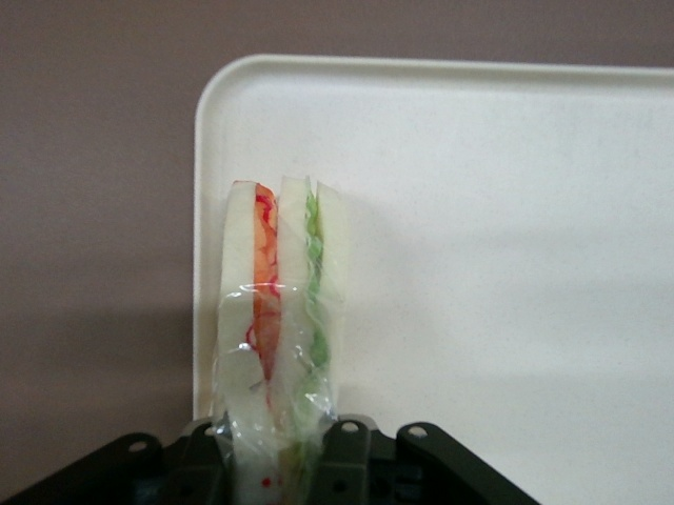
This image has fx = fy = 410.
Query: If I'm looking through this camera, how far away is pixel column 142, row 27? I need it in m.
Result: ~0.210 m
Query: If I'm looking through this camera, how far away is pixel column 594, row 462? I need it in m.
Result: ~0.221 m
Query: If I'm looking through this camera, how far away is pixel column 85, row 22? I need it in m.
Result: ~0.210 m
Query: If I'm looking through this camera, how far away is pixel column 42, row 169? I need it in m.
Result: ~0.213 m
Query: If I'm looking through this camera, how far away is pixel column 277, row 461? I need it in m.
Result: ~0.107 m
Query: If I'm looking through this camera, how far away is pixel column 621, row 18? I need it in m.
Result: ~0.211 m
